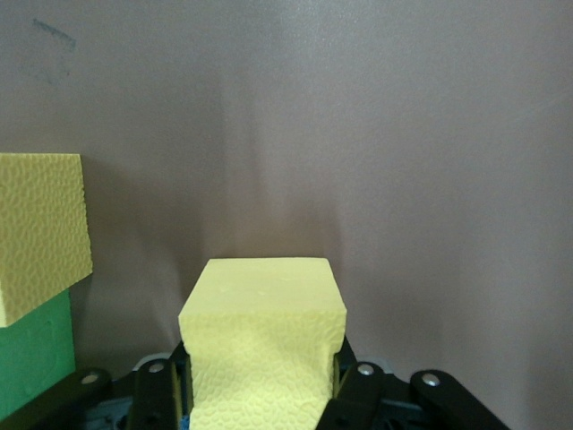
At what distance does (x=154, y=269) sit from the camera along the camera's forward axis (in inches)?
7.05

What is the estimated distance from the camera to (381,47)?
0.167 meters

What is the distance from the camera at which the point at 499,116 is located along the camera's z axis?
17.6 cm

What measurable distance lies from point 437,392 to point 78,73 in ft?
0.642

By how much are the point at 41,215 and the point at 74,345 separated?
8.3cm

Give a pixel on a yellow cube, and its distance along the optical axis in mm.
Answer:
(261,345), 121 mm

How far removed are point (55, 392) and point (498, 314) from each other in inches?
8.20

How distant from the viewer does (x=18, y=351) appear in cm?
14.1

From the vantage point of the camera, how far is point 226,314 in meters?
0.118

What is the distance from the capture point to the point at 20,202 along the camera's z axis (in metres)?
0.127

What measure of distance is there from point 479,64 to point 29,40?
21.4 centimetres

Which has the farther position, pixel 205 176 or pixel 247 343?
pixel 205 176

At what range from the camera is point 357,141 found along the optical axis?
174mm

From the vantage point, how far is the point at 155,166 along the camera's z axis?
0.559 feet

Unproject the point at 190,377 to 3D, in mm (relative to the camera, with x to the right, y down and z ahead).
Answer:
(-38, 60, 131)

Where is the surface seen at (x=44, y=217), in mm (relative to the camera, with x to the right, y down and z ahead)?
(-100, -1, 141)

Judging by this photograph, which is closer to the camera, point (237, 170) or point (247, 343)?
point (247, 343)
